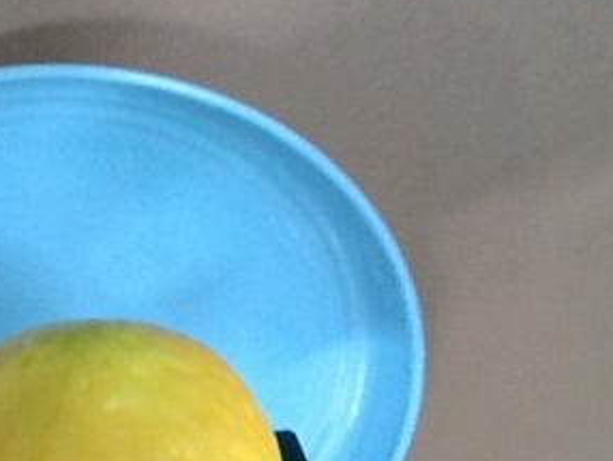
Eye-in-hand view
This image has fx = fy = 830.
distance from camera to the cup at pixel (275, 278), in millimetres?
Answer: I can't spot any cup.
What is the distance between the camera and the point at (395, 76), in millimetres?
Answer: The depth is 225 mm.
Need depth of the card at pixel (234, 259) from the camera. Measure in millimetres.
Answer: I don't see a card.
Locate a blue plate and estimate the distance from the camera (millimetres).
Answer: (54, 221), 208 mm
